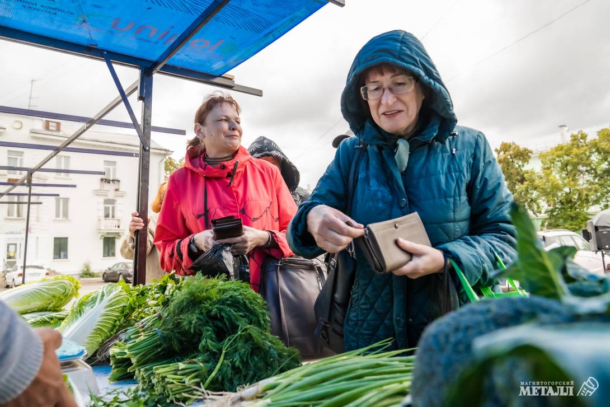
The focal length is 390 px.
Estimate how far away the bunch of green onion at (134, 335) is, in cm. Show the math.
Endpoints: (161, 314), (109, 380)
Actual size ≈ 38.5 cm
Size in the image = √((161 - 109)² + (380 - 314)²) = 84 px
Depth = focal length · actual size / size in the image = 390 · 38.5 / 84 = 178.8 cm
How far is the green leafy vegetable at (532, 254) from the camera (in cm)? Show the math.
Endpoints: (513, 203), (565, 295)
Actual size ≈ 15.4 cm
Size in the image = √((565 - 513)² + (295 - 203)²) = 106 px
Depth = focal length · actual size / size in the image = 390 · 15.4 / 106 = 56.7 cm
